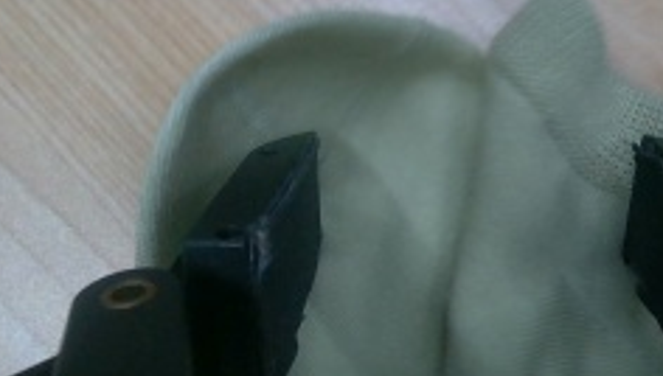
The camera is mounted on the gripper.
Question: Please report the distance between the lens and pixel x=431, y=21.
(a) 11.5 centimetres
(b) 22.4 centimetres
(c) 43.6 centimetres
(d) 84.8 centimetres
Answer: a

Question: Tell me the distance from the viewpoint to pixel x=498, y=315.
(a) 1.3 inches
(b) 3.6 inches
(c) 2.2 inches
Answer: b

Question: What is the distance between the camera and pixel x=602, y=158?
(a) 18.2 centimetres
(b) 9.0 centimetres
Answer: b

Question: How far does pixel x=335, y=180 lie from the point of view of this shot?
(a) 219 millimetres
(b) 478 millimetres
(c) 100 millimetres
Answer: c

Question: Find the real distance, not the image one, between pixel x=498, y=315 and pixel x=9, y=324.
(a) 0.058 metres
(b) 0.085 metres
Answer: b

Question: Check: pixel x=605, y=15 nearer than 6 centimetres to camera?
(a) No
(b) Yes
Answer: a

